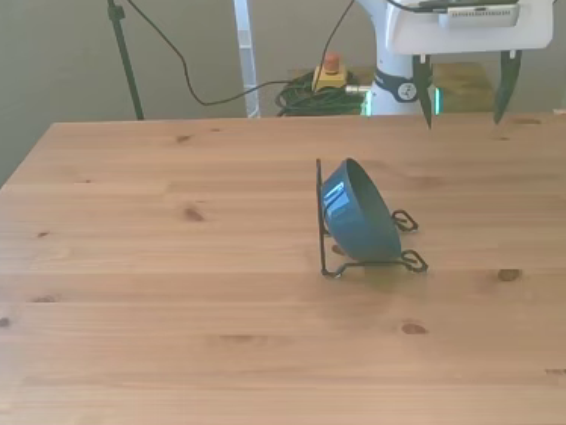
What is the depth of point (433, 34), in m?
0.697
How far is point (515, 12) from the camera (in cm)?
68.5
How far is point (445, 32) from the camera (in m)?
0.696
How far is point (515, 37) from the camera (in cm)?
69.4
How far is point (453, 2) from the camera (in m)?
0.676
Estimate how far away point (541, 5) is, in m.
0.677
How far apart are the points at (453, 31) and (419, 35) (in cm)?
3.9
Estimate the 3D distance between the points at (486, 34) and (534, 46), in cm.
6.0
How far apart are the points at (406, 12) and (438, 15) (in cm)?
3.8
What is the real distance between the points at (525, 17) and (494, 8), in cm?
3.8
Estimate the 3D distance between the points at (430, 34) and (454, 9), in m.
0.038
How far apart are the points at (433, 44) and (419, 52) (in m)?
0.018
